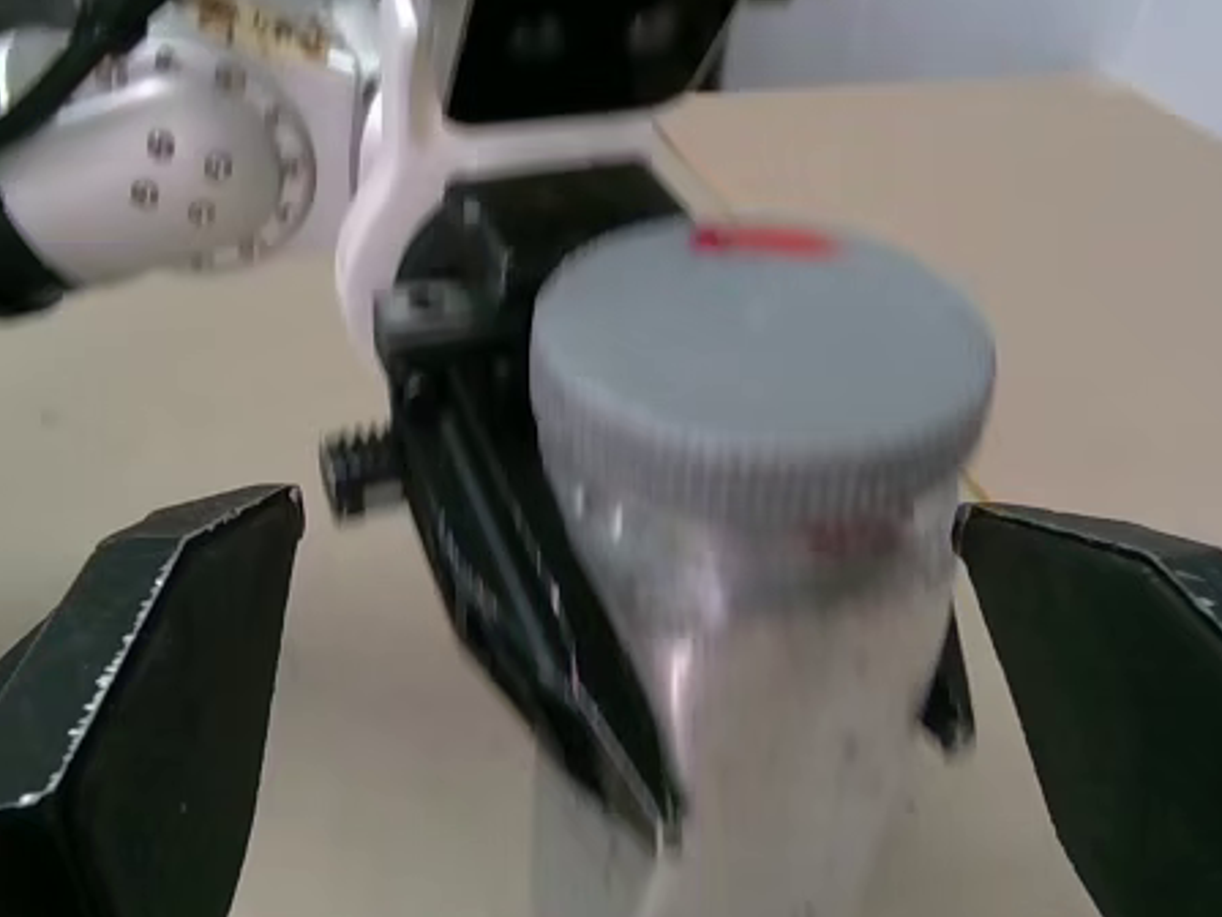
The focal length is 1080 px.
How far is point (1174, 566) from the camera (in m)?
0.076
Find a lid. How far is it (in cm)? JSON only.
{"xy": [724, 372], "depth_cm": 10.4}
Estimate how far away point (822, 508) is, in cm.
9.9
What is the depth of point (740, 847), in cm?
12.5
